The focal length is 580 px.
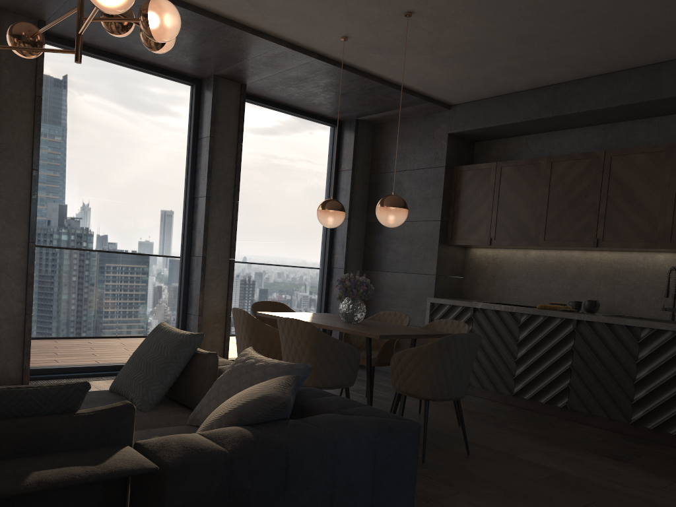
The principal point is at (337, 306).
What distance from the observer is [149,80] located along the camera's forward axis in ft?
18.5

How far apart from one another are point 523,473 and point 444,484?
62cm

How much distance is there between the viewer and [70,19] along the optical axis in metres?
4.68

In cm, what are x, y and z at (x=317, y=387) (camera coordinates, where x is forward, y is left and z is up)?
(378, 13, -52)

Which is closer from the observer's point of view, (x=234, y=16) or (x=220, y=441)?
(x=220, y=441)

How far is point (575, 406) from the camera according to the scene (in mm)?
5143

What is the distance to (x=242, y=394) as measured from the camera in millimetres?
2271

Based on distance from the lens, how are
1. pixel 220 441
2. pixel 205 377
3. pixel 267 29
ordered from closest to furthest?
pixel 220 441 < pixel 205 377 < pixel 267 29

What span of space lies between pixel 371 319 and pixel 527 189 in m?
2.06

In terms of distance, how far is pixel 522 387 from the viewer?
551cm

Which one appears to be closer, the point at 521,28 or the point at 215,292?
the point at 521,28

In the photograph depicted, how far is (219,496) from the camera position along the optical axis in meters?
1.77

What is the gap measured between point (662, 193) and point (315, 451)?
166 inches

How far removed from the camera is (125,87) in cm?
551

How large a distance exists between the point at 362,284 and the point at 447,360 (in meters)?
1.10

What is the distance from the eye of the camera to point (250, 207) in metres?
6.52

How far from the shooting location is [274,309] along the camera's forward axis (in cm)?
549

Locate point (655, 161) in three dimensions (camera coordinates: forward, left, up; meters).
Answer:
(4.88, -2.66, 1.22)

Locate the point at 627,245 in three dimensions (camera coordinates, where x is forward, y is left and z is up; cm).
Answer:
(504, -250, 53)

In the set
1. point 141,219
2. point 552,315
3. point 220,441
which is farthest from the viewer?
point 141,219

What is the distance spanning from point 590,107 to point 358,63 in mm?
2108

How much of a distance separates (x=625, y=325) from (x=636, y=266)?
2.66 ft
